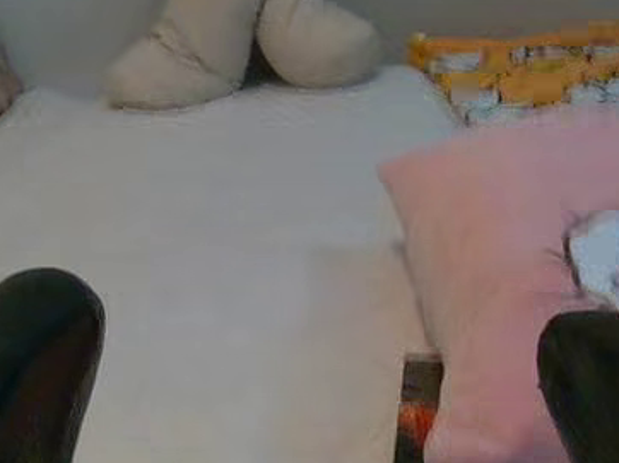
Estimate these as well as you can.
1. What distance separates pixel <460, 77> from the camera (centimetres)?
112.9
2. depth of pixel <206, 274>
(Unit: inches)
24.4
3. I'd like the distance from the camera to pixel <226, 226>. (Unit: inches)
28.1
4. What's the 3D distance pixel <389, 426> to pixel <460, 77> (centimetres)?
82.0
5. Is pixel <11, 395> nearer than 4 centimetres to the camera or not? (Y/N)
N.
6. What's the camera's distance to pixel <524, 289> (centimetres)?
29.5
